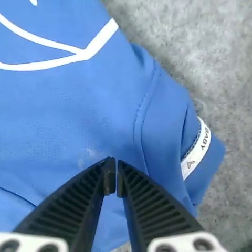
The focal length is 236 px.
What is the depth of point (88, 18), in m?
0.116
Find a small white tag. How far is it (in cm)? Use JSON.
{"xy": [196, 149], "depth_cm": 13.6}
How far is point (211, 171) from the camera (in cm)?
14.4
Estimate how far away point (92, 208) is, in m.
0.097
